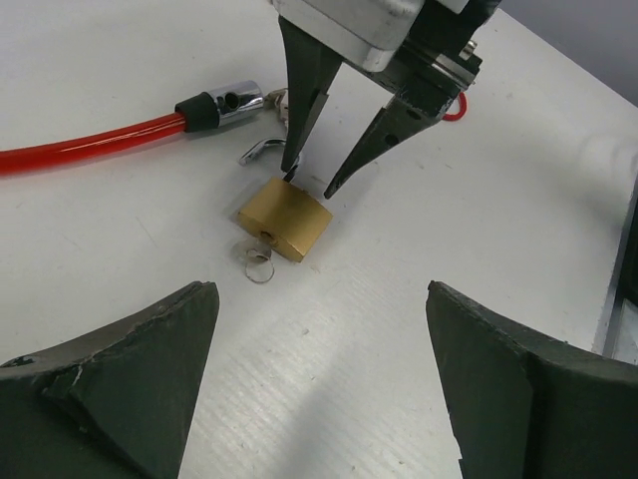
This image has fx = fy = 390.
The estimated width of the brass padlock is 1.9 inches.
